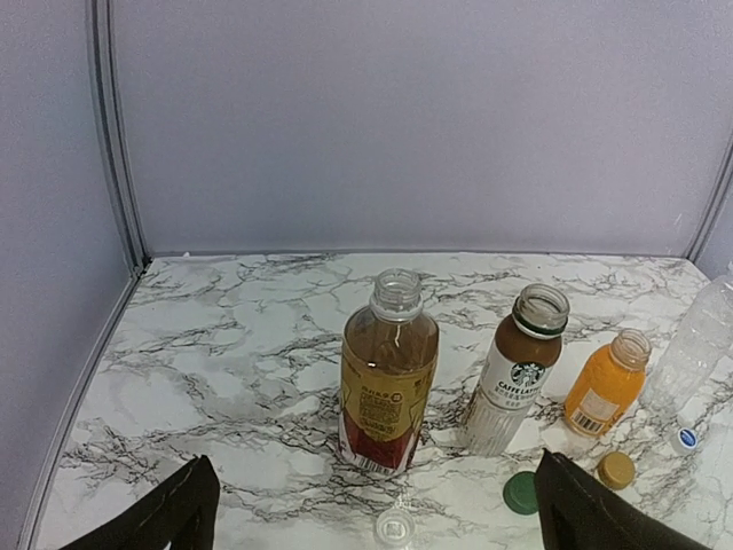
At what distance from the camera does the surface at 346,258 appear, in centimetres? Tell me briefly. The surface at 346,258 has a depth from the camera of 58.3 cm.
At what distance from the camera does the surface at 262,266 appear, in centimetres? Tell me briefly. The surface at 262,266 has a depth from the camera of 55.2 cm.
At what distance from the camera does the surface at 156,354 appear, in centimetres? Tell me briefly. The surface at 156,354 has a depth from the camera of 39.2 cm.
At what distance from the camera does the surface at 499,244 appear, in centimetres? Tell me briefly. The surface at 499,244 has a depth from the camera of 65.8 cm.
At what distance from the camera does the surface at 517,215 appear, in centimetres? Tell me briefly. The surface at 517,215 has a depth from the camera of 62.8 cm.
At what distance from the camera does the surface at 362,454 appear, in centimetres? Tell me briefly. The surface at 362,454 has a depth from the camera of 29.1 cm.
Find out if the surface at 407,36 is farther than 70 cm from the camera no
